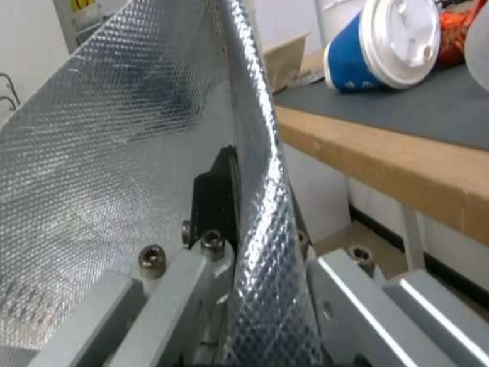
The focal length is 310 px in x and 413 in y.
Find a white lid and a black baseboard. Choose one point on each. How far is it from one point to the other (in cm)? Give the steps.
White lid: pixel (401, 19), depth: about 30.2 cm
Black baseboard: pixel (449, 272), depth: about 104.9 cm
Difference in the image plane: about 75.8 cm
Depth difference = 104.9 - 30.2 = 74.7 cm
Straight-line distance = sqrt(difference in the image plane^2 + depth difference^2) = sqrt(75.8^2 + 74.7^2) = 106.4 cm
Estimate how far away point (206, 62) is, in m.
0.155
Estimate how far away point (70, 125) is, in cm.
15.3
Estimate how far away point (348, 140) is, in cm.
25.9
